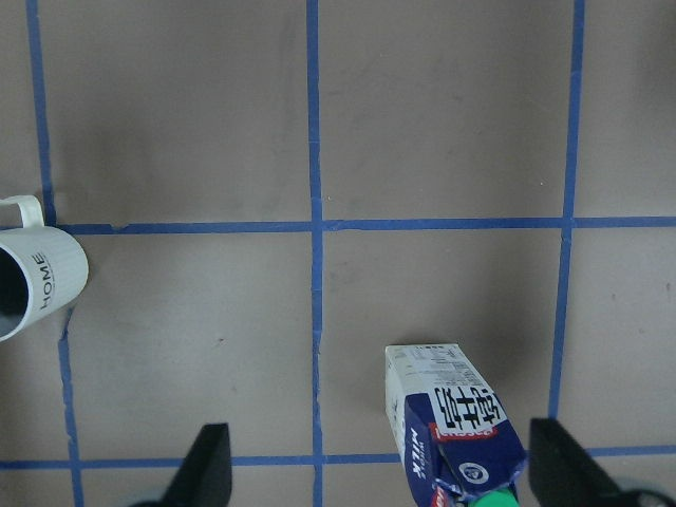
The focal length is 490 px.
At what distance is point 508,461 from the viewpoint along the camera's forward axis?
12.27 inches

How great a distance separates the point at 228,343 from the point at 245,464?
0.421 ft

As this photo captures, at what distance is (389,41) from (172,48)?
0.191 metres

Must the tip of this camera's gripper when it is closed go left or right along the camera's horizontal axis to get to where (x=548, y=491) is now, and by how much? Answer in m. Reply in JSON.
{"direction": "right", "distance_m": 0.044}

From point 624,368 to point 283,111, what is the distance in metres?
0.417

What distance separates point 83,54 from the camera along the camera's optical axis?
43.0 cm

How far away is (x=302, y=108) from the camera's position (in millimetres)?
442

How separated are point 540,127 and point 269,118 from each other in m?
0.246

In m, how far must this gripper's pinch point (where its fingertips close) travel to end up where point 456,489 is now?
0.163

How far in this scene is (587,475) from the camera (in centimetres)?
11.2

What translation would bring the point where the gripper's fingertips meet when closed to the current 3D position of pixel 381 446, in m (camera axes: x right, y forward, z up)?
(0.030, 0.339, -0.138)

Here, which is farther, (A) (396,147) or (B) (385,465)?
(B) (385,465)

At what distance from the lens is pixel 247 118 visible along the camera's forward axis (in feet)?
1.451

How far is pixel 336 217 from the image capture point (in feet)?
1.505

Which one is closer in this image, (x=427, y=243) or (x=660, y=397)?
(x=427, y=243)

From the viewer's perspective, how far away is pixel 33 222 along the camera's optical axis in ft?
1.455

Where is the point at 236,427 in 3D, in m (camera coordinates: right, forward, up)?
(-0.104, 0.491, -0.174)

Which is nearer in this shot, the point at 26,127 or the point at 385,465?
the point at 26,127

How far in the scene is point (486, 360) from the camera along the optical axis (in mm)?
486

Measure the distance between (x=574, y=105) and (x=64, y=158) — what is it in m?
0.465

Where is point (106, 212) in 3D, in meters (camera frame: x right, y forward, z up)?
(-0.216, 0.454, 0.038)

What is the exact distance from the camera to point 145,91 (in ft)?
1.432

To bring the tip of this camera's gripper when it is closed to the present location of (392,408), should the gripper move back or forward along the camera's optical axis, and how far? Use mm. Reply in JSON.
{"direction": "forward", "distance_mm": 279}

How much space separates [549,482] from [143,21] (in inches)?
17.99

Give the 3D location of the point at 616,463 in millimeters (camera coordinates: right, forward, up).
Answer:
(287, 508, -218)
